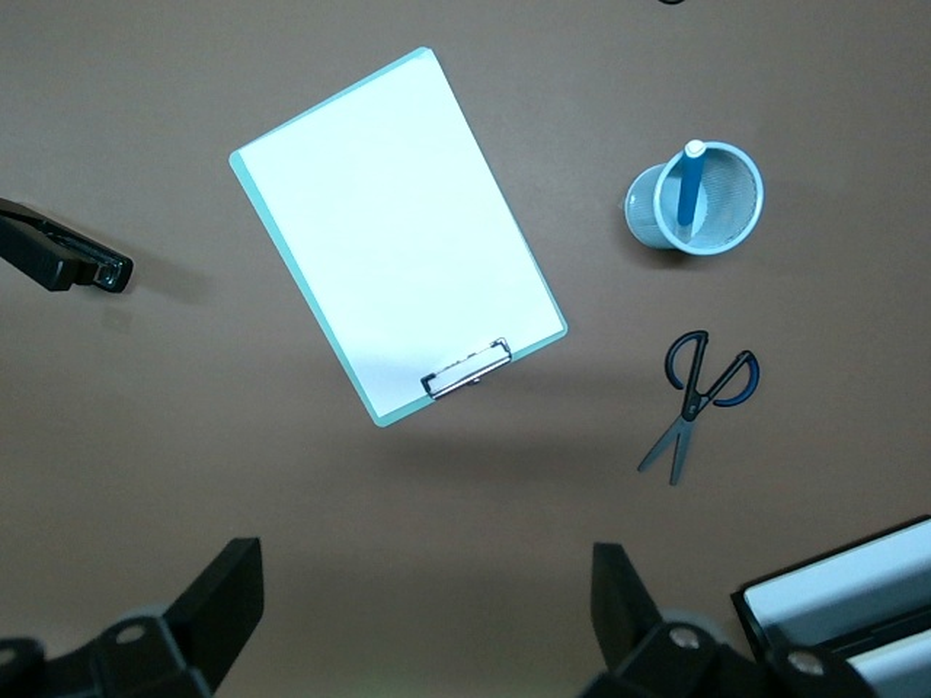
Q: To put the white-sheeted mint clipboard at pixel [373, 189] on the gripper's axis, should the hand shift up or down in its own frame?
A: up
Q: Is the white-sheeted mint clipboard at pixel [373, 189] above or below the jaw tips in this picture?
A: above
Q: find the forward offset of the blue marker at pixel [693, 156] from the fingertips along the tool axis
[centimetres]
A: 28.4 centimetres
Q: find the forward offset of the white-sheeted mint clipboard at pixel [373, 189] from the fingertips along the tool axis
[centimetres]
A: 40.8 centimetres
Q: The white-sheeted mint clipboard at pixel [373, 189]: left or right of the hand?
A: left
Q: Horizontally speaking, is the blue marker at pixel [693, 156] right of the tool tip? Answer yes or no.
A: yes
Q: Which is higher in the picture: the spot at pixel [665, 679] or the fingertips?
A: the fingertips
